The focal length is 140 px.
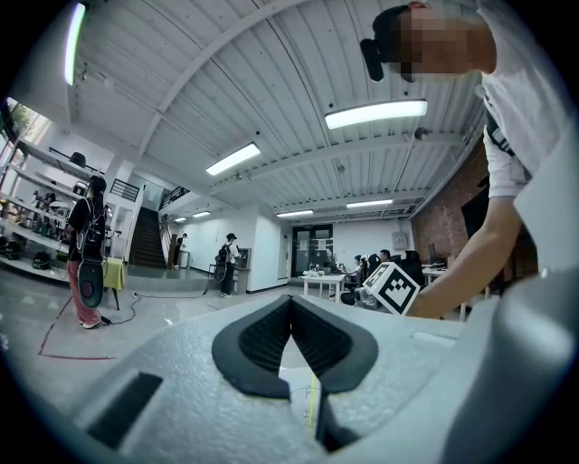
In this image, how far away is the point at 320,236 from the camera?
4.95 meters

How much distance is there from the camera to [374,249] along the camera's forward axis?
4.39 m

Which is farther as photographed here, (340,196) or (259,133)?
(340,196)

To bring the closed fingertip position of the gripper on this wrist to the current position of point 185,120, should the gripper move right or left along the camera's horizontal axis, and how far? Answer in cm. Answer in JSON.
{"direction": "left", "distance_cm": 167.0}

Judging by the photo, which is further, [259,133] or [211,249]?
[211,249]

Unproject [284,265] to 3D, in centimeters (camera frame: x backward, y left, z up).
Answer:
(-508.6, 20.4, -134.0)

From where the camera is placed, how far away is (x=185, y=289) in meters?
2.95

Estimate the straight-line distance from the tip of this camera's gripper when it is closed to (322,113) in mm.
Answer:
2280

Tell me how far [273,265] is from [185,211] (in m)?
4.56

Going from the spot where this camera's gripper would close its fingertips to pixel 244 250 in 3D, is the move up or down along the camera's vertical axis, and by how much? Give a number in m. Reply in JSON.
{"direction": "down", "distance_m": 0.573}

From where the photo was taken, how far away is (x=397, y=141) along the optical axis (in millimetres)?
1617

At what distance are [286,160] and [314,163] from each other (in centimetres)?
61.2

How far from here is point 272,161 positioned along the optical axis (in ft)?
8.60

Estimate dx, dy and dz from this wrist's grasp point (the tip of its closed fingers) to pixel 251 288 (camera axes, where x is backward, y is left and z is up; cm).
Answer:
(-365.4, 112.4, -167.9)

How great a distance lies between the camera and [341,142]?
2043mm

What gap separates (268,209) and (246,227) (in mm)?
957

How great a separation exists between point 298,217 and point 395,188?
3.32 metres

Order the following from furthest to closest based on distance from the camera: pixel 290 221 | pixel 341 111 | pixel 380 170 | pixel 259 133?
pixel 290 221, pixel 380 170, pixel 259 133, pixel 341 111

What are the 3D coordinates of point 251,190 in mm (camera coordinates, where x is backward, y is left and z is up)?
(-3809, 1100, 1134)

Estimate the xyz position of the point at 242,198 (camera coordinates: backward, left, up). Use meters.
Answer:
(-4.298, 1.542, 1.015)

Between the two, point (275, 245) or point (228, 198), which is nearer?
point (228, 198)

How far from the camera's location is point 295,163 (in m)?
2.40

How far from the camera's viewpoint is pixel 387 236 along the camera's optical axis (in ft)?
14.10

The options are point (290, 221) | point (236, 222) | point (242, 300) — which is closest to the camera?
point (242, 300)

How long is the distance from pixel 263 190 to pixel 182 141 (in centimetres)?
231.6

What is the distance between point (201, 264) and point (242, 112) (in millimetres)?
5350

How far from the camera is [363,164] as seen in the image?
2510mm
